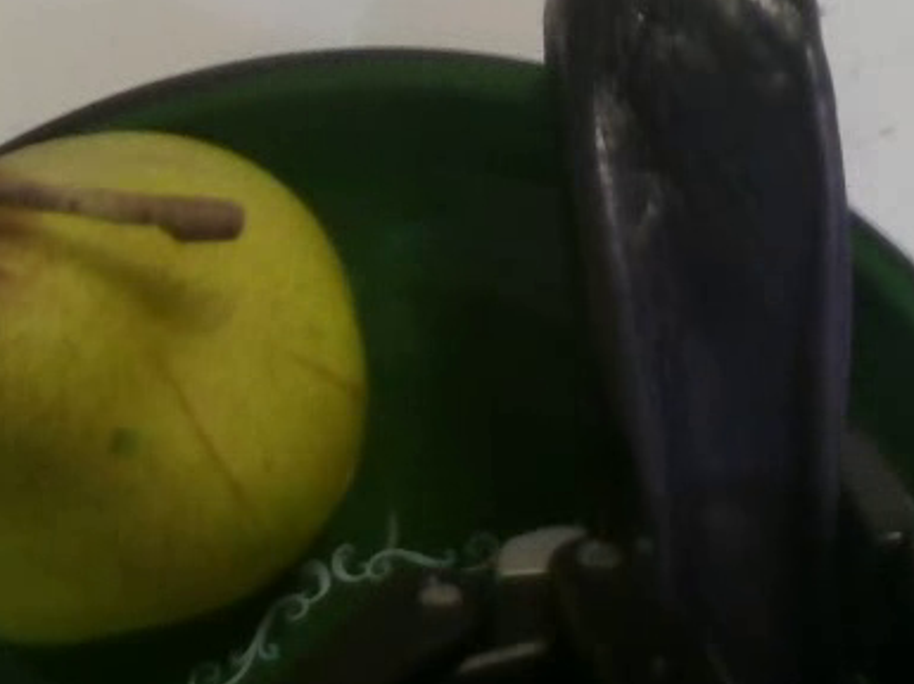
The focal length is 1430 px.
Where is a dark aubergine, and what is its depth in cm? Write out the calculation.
Pixel: (708, 267)
Edge pixels: (599, 339), (852, 292)
Size in pixels = √((852 − 599)² + (339 − 292)²) = 257 px
Physical size ≈ 3.1 cm
Depth = focal length × physical size / size in pixels = 1430 × 3.1 / 257 = 17.2 cm
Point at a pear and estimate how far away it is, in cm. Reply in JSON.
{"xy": [79, 383], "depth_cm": 17.6}
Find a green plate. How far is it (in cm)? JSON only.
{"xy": [461, 383], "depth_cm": 25.2}
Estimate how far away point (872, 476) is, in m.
0.165
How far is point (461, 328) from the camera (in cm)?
25.6
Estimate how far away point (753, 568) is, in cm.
16.2
